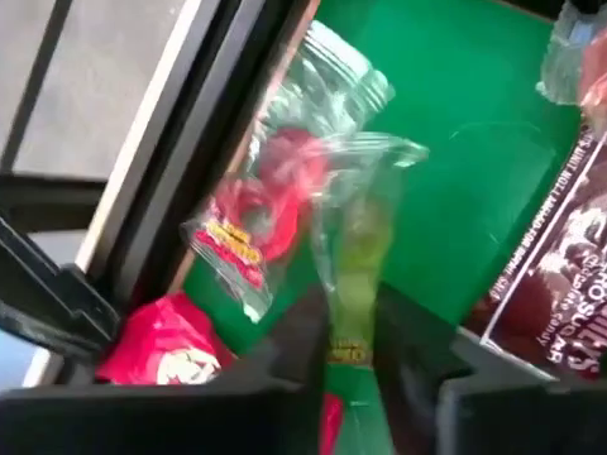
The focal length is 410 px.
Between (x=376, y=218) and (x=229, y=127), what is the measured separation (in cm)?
5.1

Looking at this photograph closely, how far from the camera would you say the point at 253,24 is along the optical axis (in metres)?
0.112

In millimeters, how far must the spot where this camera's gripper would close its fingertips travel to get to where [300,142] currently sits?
45

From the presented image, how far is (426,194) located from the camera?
0.106m

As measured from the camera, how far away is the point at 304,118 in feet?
0.373

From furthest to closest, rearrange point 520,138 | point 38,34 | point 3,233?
point 38,34
point 3,233
point 520,138

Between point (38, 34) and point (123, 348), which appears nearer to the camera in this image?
point (123, 348)

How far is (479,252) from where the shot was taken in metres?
0.102

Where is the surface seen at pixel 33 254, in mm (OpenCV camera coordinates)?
(-81, 8, 125)

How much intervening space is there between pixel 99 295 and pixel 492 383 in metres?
0.111

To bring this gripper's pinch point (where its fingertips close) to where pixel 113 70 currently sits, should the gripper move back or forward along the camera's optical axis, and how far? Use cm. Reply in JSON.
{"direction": "forward", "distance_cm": 106.3}

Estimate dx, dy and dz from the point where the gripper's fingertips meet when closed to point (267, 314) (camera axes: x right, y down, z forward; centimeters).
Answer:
(-2.4, 0.7, 1.3)

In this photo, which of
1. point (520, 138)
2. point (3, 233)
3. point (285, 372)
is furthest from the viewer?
point (3, 233)

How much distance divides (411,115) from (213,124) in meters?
0.055

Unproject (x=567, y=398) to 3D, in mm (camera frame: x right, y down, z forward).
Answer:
(23, 15, 35)

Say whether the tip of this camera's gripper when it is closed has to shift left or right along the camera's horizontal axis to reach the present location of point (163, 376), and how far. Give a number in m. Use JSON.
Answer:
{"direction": "left", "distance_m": 0.054}

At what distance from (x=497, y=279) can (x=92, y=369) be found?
0.121m

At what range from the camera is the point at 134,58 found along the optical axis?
114.1 cm

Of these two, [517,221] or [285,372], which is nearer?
[285,372]

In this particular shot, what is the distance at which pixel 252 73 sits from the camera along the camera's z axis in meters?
0.118

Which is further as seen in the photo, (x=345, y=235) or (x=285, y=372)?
(x=345, y=235)

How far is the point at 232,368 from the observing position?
0.063 meters

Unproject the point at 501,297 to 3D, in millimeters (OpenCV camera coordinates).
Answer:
(48, 17, 97)

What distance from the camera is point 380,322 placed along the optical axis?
0.089 m

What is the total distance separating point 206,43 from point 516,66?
82 millimetres

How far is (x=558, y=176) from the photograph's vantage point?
9.3 cm
